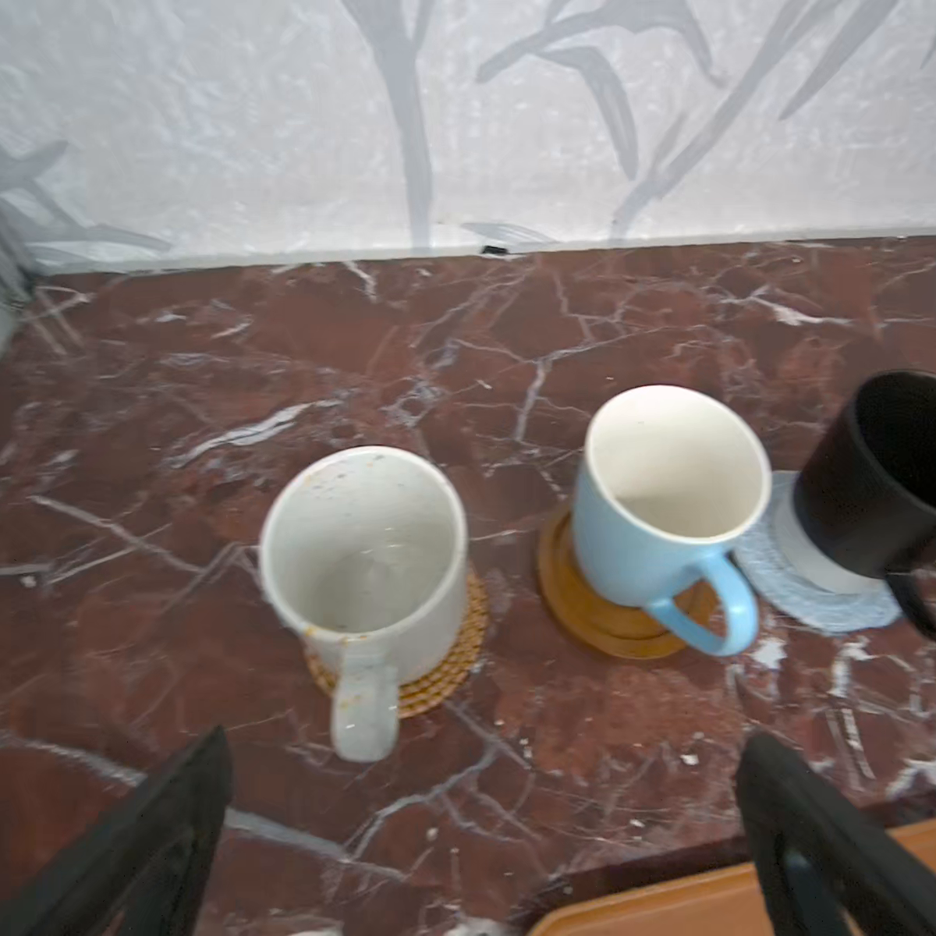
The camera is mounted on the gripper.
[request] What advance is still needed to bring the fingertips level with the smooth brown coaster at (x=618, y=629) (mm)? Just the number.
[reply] 172
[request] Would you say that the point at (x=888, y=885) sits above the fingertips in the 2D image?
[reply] no
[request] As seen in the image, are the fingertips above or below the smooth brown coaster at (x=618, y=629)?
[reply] below
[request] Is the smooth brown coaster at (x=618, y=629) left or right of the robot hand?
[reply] right
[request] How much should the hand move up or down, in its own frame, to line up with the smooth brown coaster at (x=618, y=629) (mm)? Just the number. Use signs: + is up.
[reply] -129
